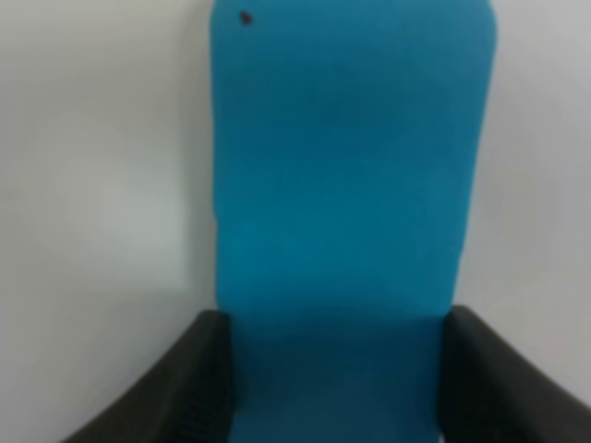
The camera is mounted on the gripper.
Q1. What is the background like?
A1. It is a plain, pale grey surface with soft shadows.

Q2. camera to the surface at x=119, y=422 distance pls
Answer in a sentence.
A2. From where the picture was taken, the surface at x=119, y=422 is about 3.2 inches away.

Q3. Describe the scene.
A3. A smooth blue object with rounded corners fills the middle of the view, its lower end between two dark gripper fingers. There is a small dark spot near its top left corner. The background is plain, pale grey and blurry.

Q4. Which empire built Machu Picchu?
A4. Machu Picchu was built by the Inca Empire.

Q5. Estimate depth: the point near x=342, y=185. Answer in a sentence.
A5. The picture puts the point near x=342, y=185 at a depth of 5.0 inches.

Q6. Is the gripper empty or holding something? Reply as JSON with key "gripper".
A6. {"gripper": "holding something"}

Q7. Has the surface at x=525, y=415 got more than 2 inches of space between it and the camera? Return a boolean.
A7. True

